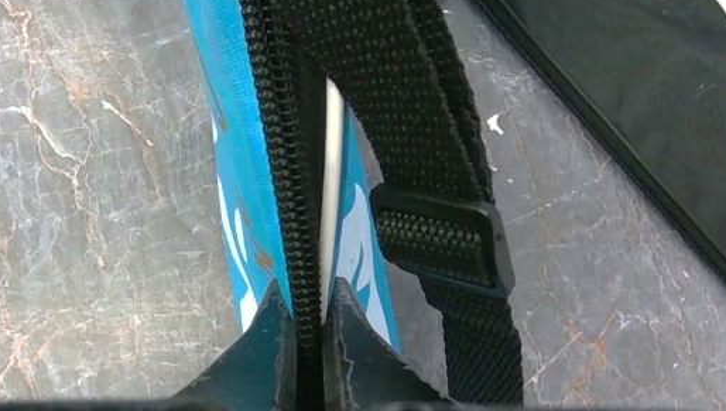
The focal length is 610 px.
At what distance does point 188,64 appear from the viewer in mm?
307

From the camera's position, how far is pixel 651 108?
31.7 cm

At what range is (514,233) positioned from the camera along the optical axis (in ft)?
1.084

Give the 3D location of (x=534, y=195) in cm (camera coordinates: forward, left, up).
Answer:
(33.1, -9.0, 0.5)

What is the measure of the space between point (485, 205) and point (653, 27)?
0.262 m

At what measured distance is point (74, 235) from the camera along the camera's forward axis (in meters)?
0.301

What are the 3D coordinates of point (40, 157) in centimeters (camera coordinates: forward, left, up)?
(29.8, 16.4, 2.4)

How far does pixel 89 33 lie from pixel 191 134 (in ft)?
0.236

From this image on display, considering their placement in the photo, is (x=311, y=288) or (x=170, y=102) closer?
(x=311, y=288)

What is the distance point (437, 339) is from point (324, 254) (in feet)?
0.761

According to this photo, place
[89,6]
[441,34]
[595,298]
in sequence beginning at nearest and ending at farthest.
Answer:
[441,34] → [89,6] → [595,298]

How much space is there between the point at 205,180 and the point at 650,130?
0.228 m

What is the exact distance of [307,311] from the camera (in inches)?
4.13

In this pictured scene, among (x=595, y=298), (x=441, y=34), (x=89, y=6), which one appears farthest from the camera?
(x=595, y=298)

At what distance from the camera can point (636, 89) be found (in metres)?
0.316

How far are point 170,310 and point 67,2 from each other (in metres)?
0.164

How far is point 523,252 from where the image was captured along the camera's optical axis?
0.331 m

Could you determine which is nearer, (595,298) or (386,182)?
(386,182)

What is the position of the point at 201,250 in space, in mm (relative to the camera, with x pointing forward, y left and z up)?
(309, 84, -23)

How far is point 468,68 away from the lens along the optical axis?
1.068ft

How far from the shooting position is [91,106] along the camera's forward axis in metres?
0.301

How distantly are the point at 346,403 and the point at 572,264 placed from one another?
0.284m

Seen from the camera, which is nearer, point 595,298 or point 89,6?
point 89,6
